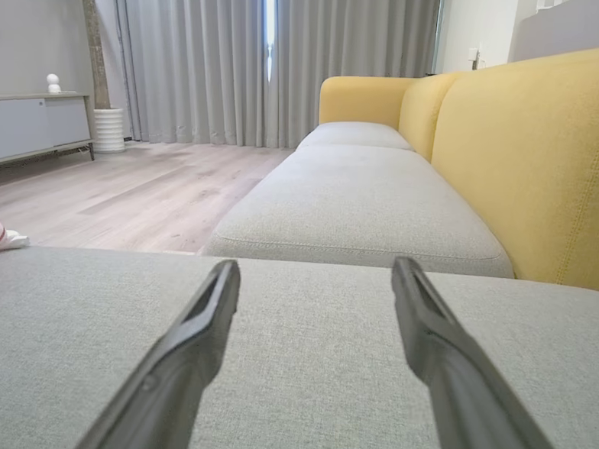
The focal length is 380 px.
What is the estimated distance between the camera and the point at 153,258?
19.59 inches

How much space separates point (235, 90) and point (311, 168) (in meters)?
2.934

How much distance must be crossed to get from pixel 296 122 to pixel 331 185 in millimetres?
2978

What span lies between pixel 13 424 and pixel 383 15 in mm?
3783

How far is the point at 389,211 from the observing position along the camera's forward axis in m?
0.732

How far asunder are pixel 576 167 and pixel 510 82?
38.7 cm

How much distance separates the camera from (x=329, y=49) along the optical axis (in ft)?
11.421

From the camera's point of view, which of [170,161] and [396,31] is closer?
[170,161]

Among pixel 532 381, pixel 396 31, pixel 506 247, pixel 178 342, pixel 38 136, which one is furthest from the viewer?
pixel 396 31

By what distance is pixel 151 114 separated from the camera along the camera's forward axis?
3893 mm

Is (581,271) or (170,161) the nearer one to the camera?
(581,271)

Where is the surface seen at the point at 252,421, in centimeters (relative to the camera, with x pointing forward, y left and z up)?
(24.0, 3.1, -12.9)

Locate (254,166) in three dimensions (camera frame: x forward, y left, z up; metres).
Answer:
(2.929, 0.349, 0.443)

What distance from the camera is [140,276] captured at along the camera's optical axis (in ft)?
1.423

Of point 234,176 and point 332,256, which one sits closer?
point 332,256

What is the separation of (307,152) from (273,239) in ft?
2.680

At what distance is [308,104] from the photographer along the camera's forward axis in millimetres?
3664

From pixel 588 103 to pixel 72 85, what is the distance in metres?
3.623

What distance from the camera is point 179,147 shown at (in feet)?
11.922

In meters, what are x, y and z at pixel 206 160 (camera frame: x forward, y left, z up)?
(3.052, 0.740, 0.508)

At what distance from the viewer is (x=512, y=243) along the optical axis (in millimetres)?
688

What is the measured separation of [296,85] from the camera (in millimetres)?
3626

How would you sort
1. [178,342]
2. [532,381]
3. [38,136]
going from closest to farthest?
[178,342]
[532,381]
[38,136]
